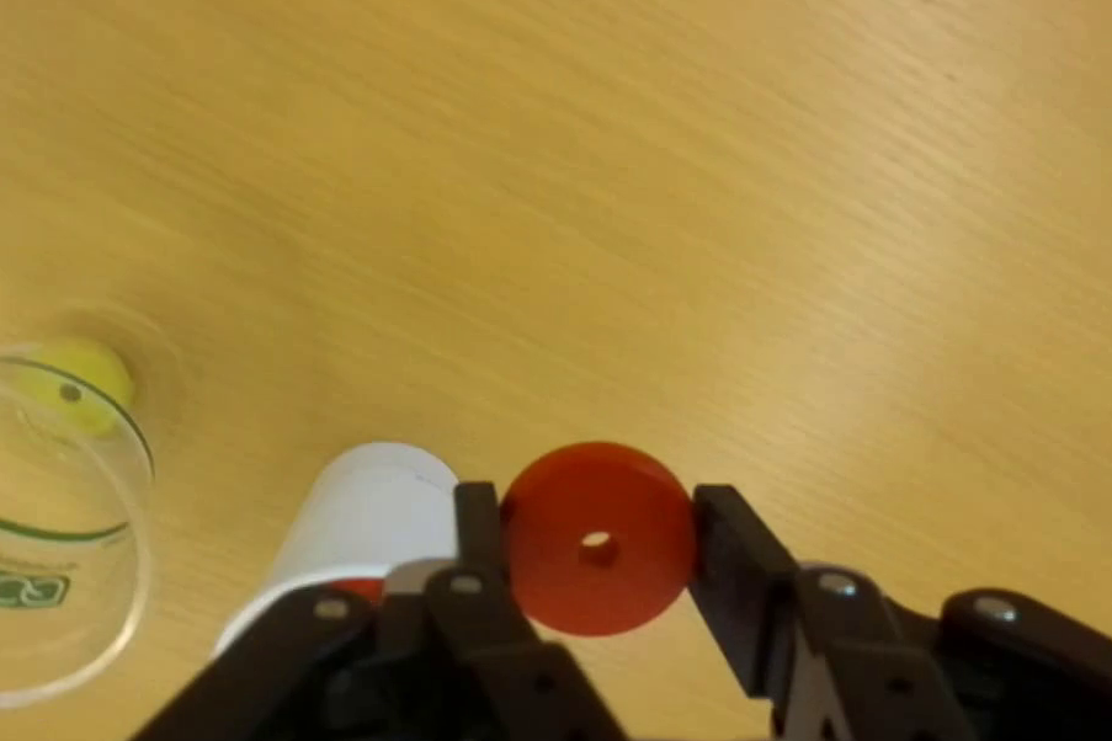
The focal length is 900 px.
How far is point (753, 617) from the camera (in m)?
0.137
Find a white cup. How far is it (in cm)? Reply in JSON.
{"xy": [382, 511], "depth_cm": 26.0}
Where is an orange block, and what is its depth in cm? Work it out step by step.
Location: (595, 507)
Edges: (587, 442), (613, 635)
Apparent size = √((613 − 587)² + (635 − 442)²) = 195 px
Real size ≈ 3.6 cm
Depth = focal length × real size / apparent size = 900 × 3.6 / 195 = 16.6 cm
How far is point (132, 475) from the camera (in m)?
0.242
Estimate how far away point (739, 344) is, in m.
0.316
